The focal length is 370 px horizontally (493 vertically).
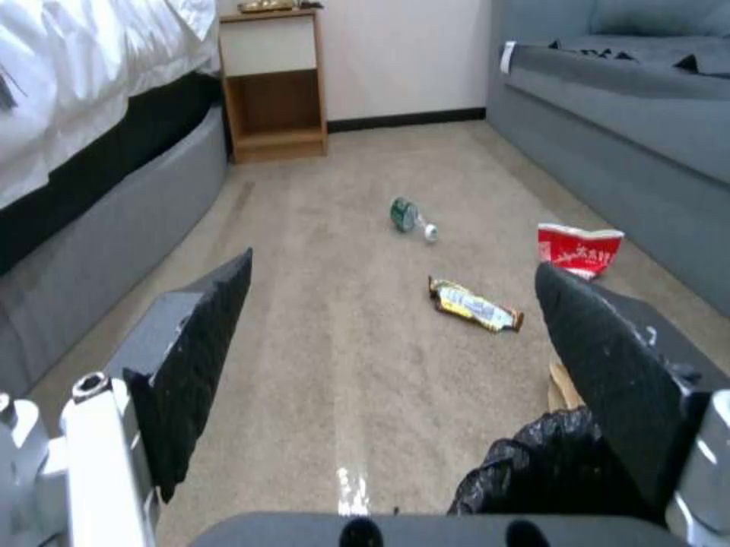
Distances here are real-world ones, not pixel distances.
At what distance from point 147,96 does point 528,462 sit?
1.134 metres

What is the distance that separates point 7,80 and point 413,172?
111.6cm

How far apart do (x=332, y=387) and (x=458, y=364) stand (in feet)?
0.736

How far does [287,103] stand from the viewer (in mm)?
1781

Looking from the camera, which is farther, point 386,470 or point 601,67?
point 601,67

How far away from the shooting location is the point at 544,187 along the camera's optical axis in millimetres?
1228

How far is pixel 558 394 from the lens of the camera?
0.567m

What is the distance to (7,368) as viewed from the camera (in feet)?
2.037

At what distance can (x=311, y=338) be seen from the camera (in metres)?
0.731

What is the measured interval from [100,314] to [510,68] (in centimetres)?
153.4

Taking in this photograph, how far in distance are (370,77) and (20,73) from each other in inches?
58.49

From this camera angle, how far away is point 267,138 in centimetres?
163.1

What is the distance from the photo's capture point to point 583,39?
1.285 m

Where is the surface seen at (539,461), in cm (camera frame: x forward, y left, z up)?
(18.7, -8.7, -7.2)

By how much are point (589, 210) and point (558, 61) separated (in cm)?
38.6

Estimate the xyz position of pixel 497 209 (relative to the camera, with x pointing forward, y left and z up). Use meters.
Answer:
(1.127, -0.397, 0.145)

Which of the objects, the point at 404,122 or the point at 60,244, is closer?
the point at 60,244

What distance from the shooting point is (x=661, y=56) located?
33.13 inches

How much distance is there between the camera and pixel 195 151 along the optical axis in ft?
3.817

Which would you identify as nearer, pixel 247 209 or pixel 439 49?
pixel 247 209

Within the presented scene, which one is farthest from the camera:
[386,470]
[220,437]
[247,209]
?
[247,209]

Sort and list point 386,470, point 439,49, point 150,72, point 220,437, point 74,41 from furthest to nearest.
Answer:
point 439,49
point 150,72
point 74,41
point 220,437
point 386,470

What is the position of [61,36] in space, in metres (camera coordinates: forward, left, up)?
(0.620, 0.515, 0.300)
